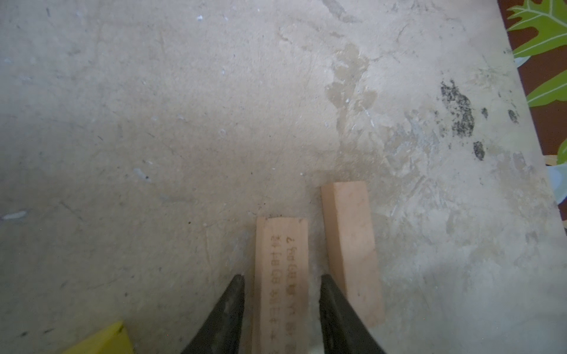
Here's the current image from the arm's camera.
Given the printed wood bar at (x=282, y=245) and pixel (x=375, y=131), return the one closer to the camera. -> the printed wood bar at (x=282, y=245)
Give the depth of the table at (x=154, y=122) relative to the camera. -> 3.9 inches
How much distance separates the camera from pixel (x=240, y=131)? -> 4.5 inches
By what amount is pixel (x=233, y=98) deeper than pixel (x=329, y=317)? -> 1.5 inches
